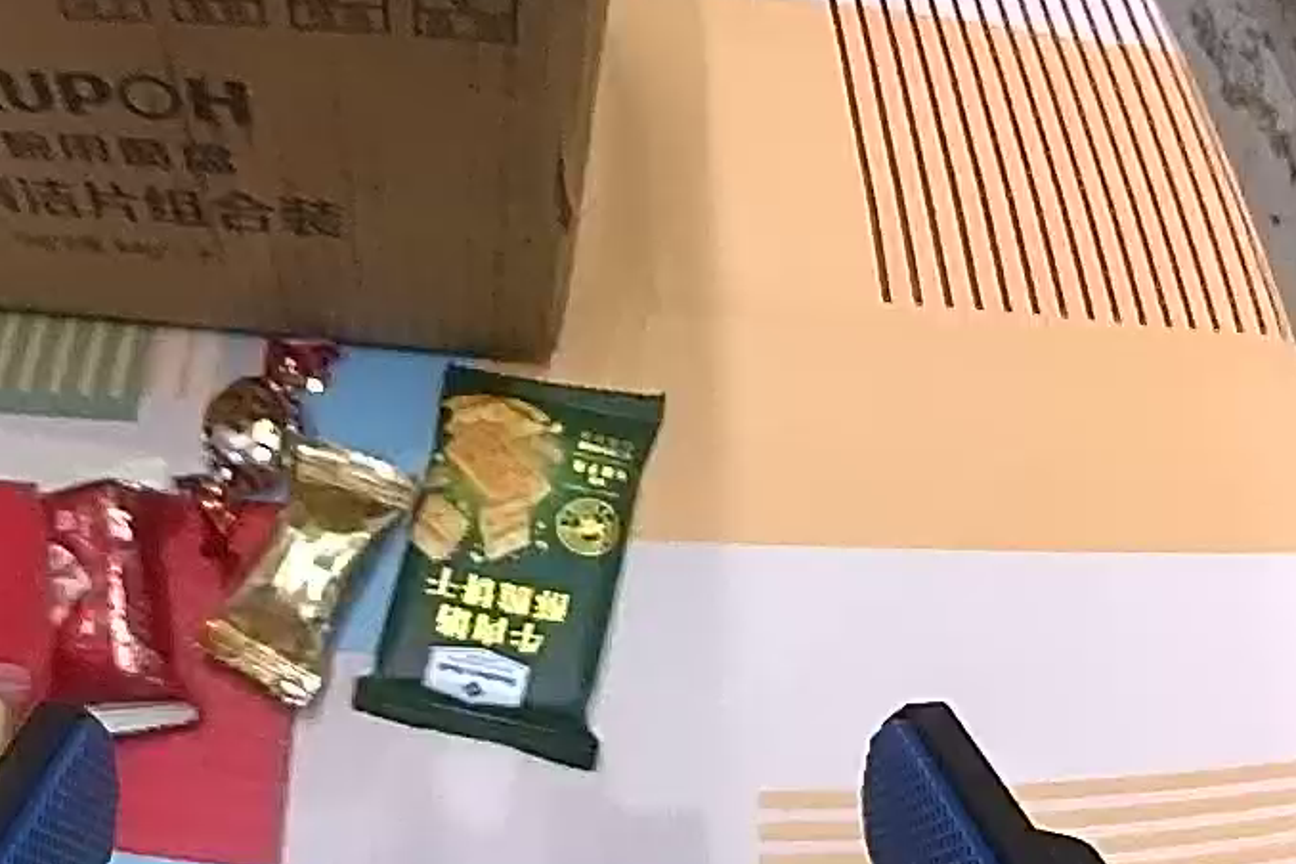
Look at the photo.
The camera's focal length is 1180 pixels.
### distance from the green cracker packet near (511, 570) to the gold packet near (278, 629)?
53 millimeters.

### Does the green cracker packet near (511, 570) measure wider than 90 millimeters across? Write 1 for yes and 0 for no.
0

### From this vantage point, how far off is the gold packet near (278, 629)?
255 millimeters.

